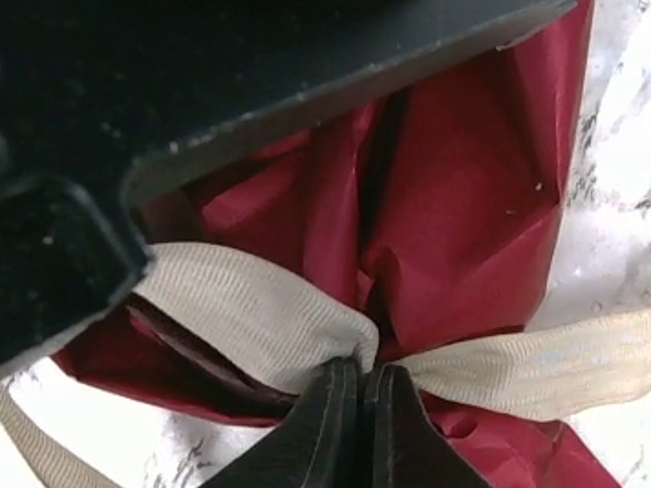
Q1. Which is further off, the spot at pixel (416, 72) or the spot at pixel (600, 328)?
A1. The spot at pixel (600, 328)

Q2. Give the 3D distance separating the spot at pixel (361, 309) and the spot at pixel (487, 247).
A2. 2.7 centimeters

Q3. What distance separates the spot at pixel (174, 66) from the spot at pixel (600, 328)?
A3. 12.9 centimeters

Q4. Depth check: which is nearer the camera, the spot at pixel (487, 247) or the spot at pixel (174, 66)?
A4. The spot at pixel (174, 66)

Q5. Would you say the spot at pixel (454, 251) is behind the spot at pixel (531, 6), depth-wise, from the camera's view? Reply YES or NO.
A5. YES

